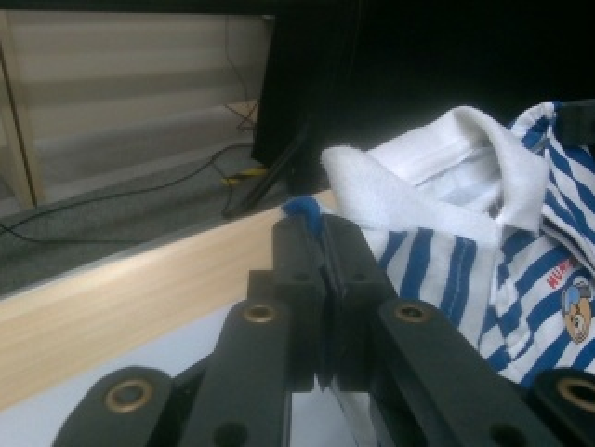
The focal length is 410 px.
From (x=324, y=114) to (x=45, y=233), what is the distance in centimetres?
99.3

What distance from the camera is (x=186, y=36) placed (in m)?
1.356

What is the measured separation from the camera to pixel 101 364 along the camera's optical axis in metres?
0.271

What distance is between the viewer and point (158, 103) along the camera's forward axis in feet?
4.680

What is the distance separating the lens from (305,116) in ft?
4.812

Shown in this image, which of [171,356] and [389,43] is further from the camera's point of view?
[389,43]

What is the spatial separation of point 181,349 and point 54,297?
0.386ft

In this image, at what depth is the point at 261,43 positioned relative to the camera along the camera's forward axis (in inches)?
63.08

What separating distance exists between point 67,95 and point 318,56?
2.627 ft

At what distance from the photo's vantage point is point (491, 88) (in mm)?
1074

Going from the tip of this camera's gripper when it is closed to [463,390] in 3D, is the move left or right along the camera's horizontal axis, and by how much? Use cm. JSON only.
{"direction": "right", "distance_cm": 2.0}

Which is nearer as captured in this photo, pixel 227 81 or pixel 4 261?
pixel 4 261

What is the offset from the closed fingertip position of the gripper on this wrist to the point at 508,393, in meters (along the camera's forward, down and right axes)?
(-0.059, 0.015, 0.025)

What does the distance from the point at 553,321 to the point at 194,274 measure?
26.5 centimetres

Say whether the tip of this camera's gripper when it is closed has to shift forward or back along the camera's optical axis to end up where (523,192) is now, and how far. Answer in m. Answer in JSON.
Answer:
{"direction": "forward", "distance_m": 0.078}

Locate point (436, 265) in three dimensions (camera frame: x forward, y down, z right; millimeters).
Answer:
(158, 16, 53)

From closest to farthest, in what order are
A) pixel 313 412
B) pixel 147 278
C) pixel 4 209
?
pixel 313 412 < pixel 147 278 < pixel 4 209

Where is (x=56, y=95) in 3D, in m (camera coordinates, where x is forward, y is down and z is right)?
(1.162, -0.382, -0.722)

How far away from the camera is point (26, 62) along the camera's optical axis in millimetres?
1056

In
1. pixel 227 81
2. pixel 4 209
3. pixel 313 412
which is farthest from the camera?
pixel 227 81

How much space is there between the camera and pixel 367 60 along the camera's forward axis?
1.323 m

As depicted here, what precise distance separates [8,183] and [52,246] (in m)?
0.329

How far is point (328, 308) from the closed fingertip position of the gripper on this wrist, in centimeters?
3.2

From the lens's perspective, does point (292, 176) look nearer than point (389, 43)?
No

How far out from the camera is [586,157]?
0.237 meters

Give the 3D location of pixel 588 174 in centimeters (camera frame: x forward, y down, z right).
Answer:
(23.4, -2.8, 16.2)

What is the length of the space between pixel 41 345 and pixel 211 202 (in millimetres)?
1288
